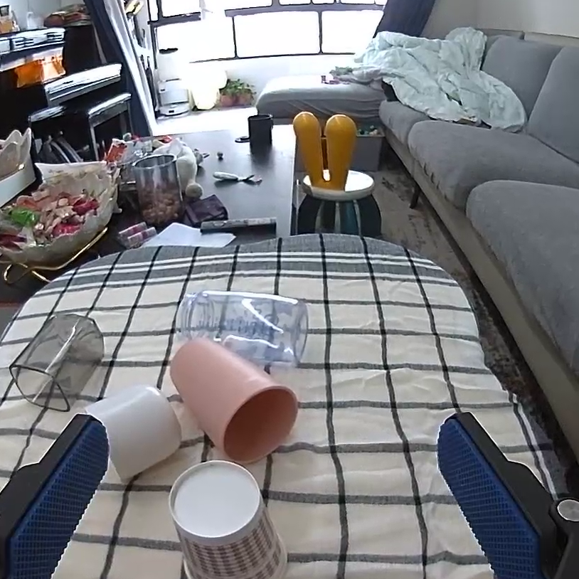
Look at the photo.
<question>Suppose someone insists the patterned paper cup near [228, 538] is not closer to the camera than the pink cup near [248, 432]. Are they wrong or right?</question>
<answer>Wrong</answer>
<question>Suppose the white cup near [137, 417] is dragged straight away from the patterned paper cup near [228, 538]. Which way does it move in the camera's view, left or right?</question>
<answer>Left</answer>
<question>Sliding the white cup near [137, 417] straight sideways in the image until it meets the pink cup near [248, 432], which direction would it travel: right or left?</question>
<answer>Right</answer>
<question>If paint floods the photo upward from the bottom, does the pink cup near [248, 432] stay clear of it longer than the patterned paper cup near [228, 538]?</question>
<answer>Yes</answer>
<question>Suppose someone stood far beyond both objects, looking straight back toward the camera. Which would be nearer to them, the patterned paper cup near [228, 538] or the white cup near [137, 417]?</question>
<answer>The white cup</answer>
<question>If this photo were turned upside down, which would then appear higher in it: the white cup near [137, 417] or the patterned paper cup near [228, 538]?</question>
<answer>The patterned paper cup</answer>
